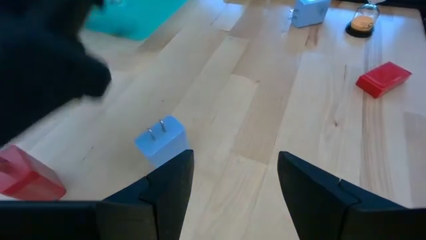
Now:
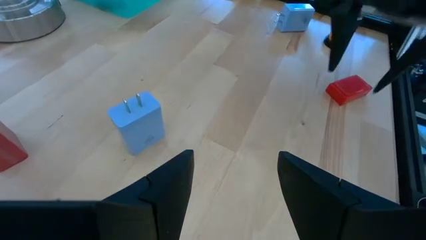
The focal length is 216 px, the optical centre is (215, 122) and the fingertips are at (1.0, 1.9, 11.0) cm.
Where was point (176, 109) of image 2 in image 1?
[200, 125]
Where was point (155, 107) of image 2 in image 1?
[179, 131]
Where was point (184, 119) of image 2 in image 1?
[210, 136]
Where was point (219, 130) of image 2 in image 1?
[247, 143]
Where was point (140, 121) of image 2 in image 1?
[167, 147]
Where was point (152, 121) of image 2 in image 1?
[178, 145]
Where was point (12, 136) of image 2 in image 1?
[50, 172]
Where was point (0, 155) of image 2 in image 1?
[37, 191]
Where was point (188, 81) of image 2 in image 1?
[208, 95]
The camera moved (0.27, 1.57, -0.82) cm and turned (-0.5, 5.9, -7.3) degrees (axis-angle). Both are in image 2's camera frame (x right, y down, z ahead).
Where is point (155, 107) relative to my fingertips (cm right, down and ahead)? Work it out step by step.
Same point in image 1: (179, 131)
Lens distortion: small
Corrected for the turn = (179, 131) rotated by (0.5, -5.9, 7.3) degrees = (155, 123)
Disparity in y = 123 − 107 = 16 px
Pixels from centre = 123 − 122 = 1 px
Depth = (focal length × move down − pixels from centre × move ahead) ÷ disparity = (216 × 1.57 − 1 × (-0.82)) ÷ 16 = (339.12 − (-0.82)) ÷ 16 = 339.94 ÷ 16 = 21.2 cm
Right of the camera = (x − centre x) × depth ÷ focal length = (155 − 215) × 21.2 ÷ 216 = -5.9 cm
Down from the camera = (y − centre y) × depth ÷ focal length = (107 − 122) × 21.2 ÷ 216 = -1.5 cm
Offset = (right, down, depth) − fingertips = (-5.9, -1.5, 21.2) − (1.0, 1.9, 11.0) = (-6.9, -3.4, 10.2) cm
Between the fingers? no
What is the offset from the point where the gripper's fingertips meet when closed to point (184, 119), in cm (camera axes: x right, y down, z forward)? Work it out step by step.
Same point in image 1: (210, 136)
Lens distortion: small
Corrected for the turn = (210, 136) rotated by (0.5, -5.9, 7.3) degrees = (186, 132)
Disparity in y = 132 − 119 = 13 px
Pixels from centre = 132 − 122 = 10 px
Depth = (focal length × move down − pixels from centre × move ahead) ÷ disparity = (216 × 1.57 − 10 × (-0.82)) ÷ 13 = (339.12 − (-8.2)) ÷ 13 = 347.32 ÷ 13 = 26.7 cm
Right of the camera = (x − centre x) × depth ÷ focal length = (184 − 215) × 26.7 ÷ 216 = -3.8 cm
Down from the camera = (y − centre y) × depth ÷ focal length = (119 − 122) × 26.7 ÷ 216 = -0.4 cm
Offset = (right, down, depth) − fingertips = (-3.8, -0.4, 26.7) − (1.0, 1.9, 11.0) = (-4.8, -2.3, 15.7) cm
Between the fingers? no
